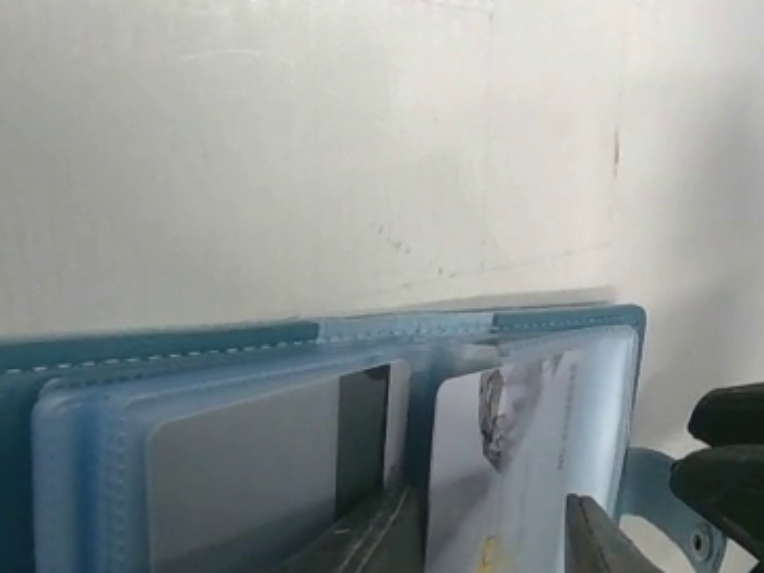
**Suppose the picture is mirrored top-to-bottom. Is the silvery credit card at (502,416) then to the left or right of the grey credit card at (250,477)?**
right

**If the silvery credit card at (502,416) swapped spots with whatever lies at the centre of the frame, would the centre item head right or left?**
right

